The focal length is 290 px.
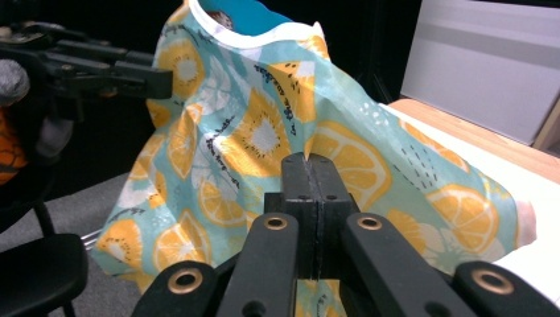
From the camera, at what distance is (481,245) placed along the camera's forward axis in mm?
112

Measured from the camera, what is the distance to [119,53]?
0.765 ft

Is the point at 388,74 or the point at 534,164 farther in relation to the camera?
the point at 388,74

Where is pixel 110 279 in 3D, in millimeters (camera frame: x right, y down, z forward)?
(-619, 444, 1043)

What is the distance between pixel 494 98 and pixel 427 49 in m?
0.40

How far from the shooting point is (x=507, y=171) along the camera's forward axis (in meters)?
0.40

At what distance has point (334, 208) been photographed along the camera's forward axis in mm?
79

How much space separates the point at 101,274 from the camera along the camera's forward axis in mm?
1061

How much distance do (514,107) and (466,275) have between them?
1.58 m

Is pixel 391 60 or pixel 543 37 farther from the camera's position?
pixel 391 60

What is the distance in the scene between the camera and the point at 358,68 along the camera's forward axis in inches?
59.52

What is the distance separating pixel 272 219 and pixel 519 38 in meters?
1.53

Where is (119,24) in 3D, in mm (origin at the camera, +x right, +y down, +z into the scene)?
(-534, -448, 952)

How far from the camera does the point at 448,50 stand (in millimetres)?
1392

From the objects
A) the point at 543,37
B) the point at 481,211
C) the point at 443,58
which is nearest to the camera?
the point at 481,211

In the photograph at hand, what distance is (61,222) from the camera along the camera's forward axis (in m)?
1.23

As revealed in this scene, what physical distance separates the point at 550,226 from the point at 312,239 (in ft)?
1.26

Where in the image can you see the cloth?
[264, 139]
